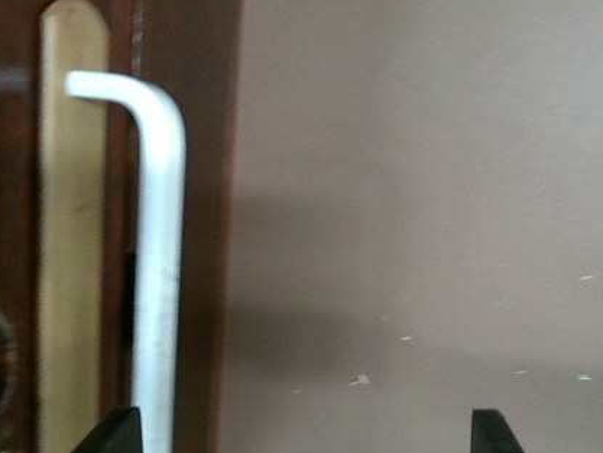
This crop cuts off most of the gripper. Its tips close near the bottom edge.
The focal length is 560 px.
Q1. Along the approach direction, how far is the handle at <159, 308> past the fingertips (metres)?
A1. 0.02 m more.

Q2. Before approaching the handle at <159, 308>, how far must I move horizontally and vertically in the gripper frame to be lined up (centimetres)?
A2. You'd move 5 cm left and 3 cm up.

